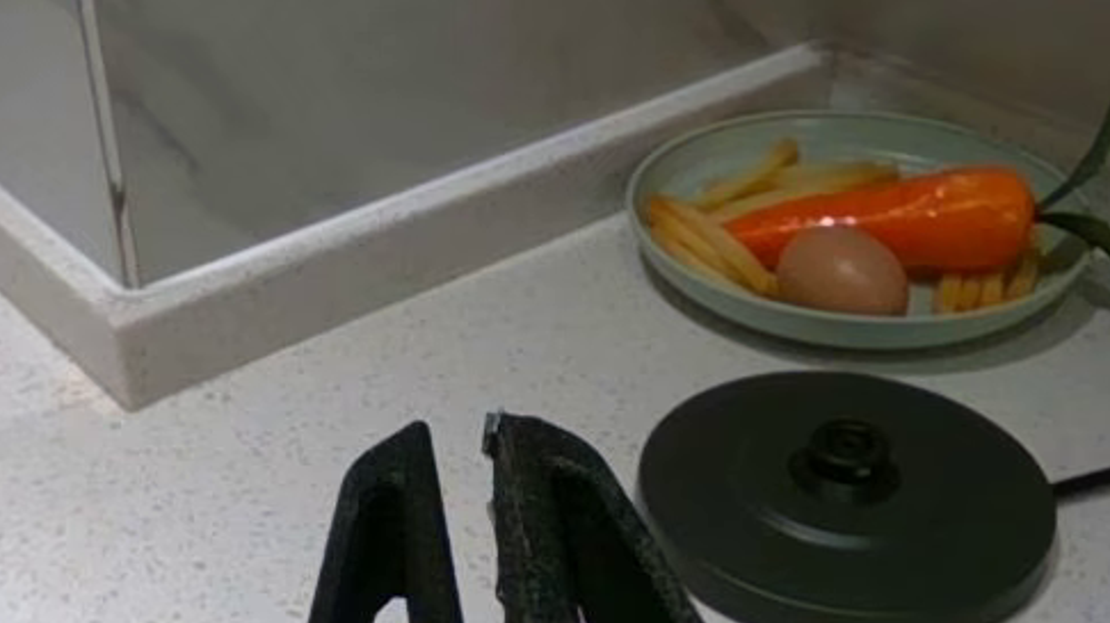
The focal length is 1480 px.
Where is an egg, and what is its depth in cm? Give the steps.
Pixel: (841, 277)
Edge pixels: (780, 262), (905, 276)
Apparent size = √((905 − 780)² + (276 − 262)²) = 126 px
Physical size ≈ 4.8 cm
Depth = focal length × physical size / apparent size = 1480 × 4.8 / 126 = 56.4 cm
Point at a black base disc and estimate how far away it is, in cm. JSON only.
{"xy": [850, 510], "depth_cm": 48.8}
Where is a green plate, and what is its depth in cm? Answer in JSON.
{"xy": [668, 167], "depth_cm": 68.3}
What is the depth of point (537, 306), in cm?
63.1
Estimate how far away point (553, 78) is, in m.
0.654
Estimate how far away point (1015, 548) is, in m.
0.472
